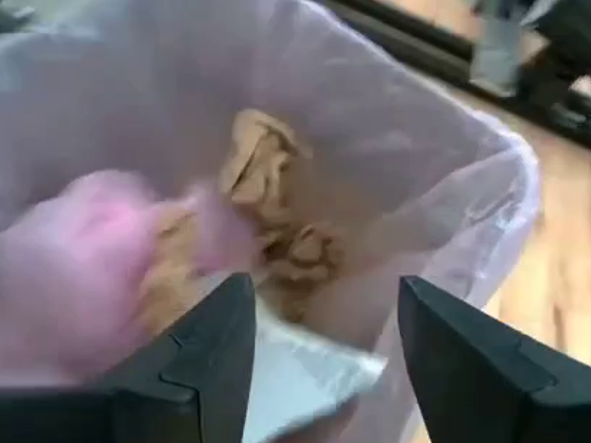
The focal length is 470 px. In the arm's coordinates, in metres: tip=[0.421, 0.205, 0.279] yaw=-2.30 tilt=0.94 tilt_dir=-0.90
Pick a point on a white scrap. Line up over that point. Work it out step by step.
White scrap: at (304, 377)
Spot straight below the gripper: (282, 369)
Offset right in the picture ≈ 0.008 m
Offset up in the picture ≈ -0.003 m
Picture right, in the arm's axes = (cos(yaw), sin(yaw)) = (cos(-2.30), sin(-2.30)) = (-0.666, -0.746)
Picture up, in the arm's axes = (-sin(yaw), cos(yaw)) = (0.746, -0.666)
Move = offset right × picture right + offset up × picture up = 0.008 × (-0.666, -0.746) + (-0.003) × (0.746, -0.666) = (-0.008, -0.004) m
Goal = tip + move = (0.421, 0.205) + (-0.008, -0.004) = (0.413, 0.201) m
Distance to move = √((-0.008)² + (-0.004)²) = 0.009 m
Lined up already (within 0.02 m)? 0.009 < 0.02, so yes
